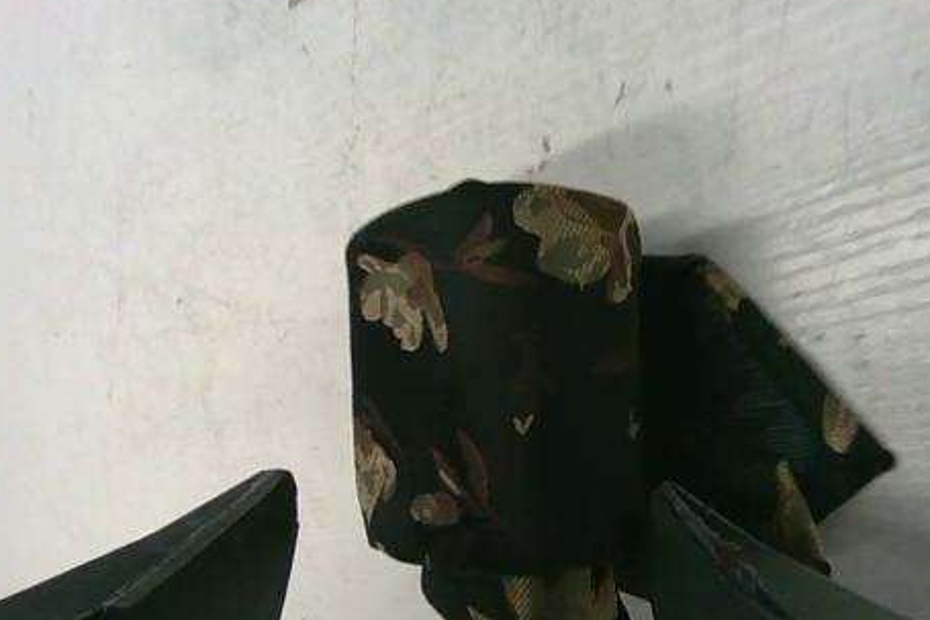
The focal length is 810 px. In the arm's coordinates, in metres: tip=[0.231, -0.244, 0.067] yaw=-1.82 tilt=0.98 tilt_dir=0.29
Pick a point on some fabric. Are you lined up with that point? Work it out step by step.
Fabric: at (546, 369)
Spot straight below the gripper: (467, 496)
Error right in the image ≈ 0.017 m
Error up in the image ≈ 0.024 m
Image right, in the arm's axes = (cos(yaw), sin(yaw)) = (cos(-1.82), sin(-1.82)) = (-0.247, -0.969)
Image up, in the arm's axes = (-sin(yaw), cos(yaw)) = (0.969, -0.247)
Move = error right × image right + error up × image up = 0.017 × (-0.247, -0.969) + 0.024 × (0.969, -0.247) = (0.019, -0.022) m
Goal = tip + move = (0.231, -0.244) + (0.019, -0.022) = (0.250, -0.266) m
Length of the move = √(0.019² + (-0.022)²) = 0.029 m
Lined up (within 0.02 m)? 0.029 ≥ 0.02, so no
